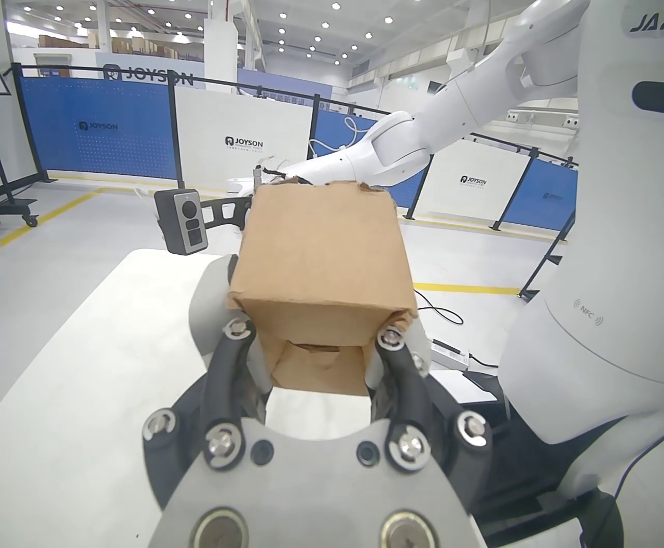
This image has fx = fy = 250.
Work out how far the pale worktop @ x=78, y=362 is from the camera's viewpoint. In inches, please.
It's 13.7 in away.
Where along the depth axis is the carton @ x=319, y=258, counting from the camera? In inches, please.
It's about 3.9 in away.
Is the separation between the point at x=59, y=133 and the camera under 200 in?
yes
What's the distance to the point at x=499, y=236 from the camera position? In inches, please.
Somewhere near 129.8 in.
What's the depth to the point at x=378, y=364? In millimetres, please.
Roughly 90 mm from the viewpoint.
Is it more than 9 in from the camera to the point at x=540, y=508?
yes
